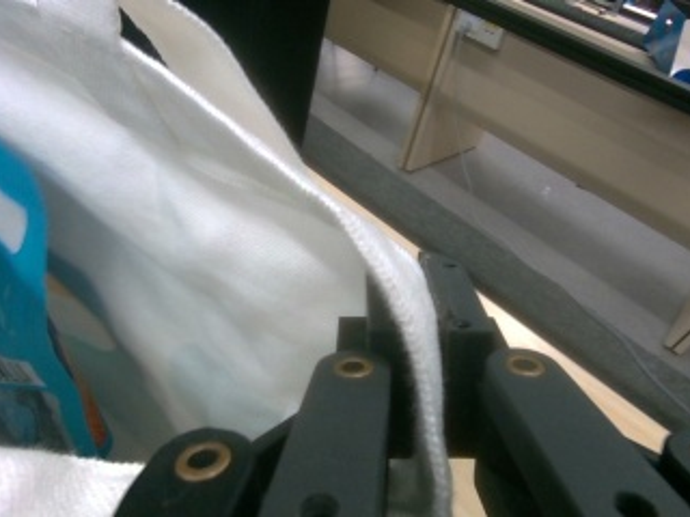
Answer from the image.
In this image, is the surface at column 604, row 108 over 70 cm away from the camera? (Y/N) Y
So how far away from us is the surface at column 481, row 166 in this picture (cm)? I'd estimate 223.4 cm.
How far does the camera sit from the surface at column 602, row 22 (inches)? Approximately 56.0 in.
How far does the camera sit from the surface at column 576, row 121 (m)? Somewhere near 1.511 m.
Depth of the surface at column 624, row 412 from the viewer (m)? That's 0.464 m.
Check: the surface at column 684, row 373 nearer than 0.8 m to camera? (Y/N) N
